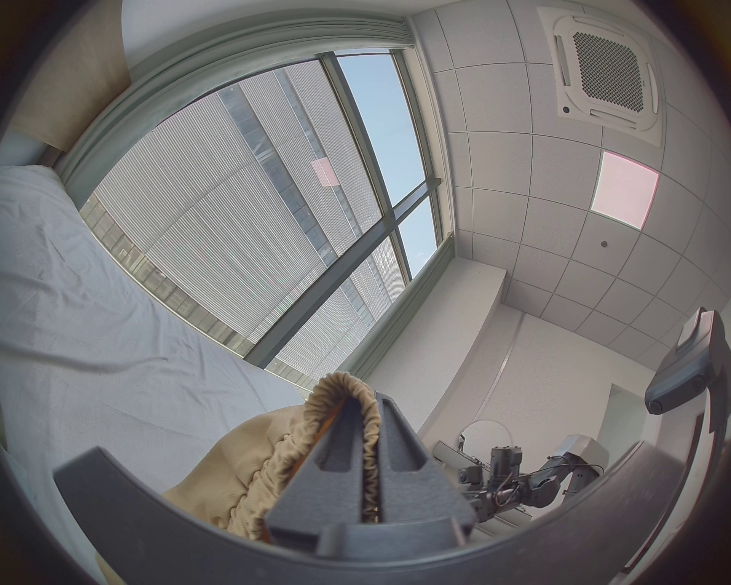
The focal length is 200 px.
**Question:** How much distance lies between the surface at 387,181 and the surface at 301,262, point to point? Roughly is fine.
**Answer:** Approximately 110 cm.

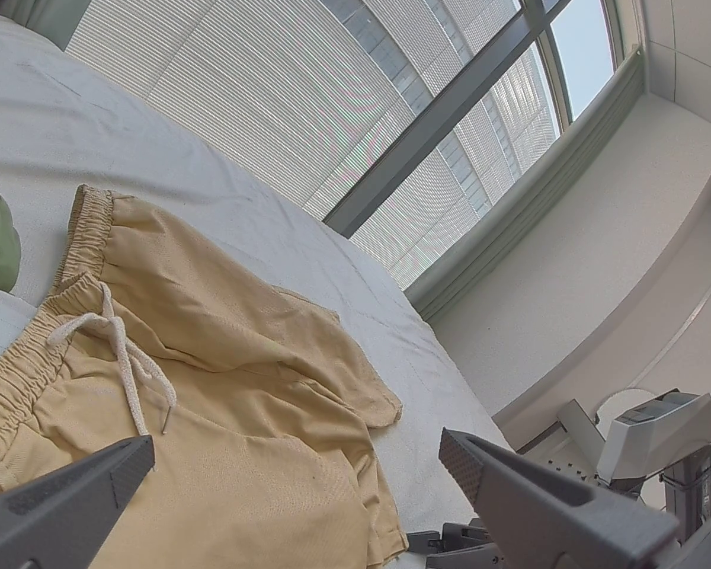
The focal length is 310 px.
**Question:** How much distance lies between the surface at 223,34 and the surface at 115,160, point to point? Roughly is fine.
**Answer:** Approximately 82 cm.

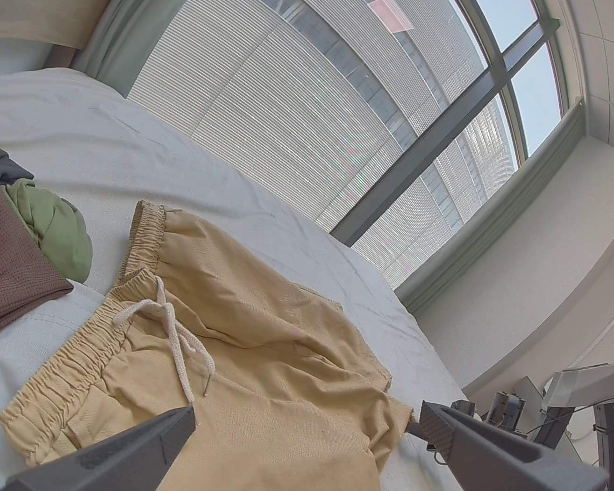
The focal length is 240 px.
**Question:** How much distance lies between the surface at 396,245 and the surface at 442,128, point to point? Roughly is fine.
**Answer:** Approximately 84 cm.

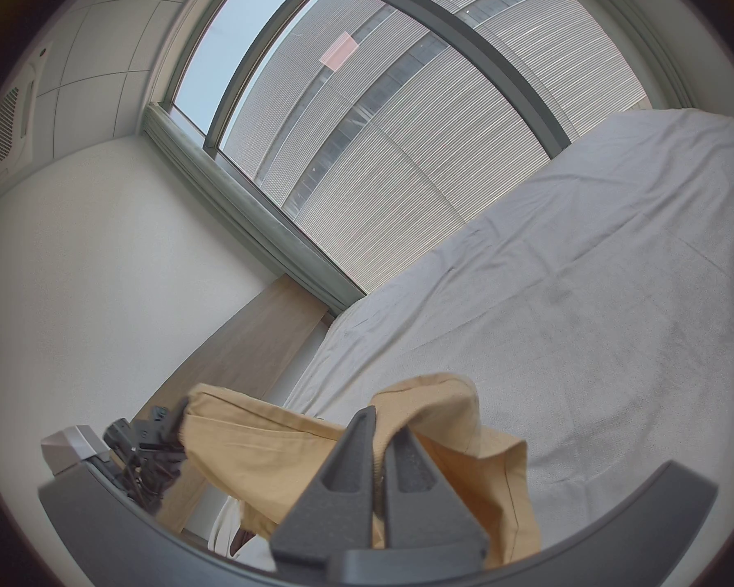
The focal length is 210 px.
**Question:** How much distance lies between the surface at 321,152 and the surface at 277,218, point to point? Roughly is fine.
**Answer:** Approximately 50 cm.

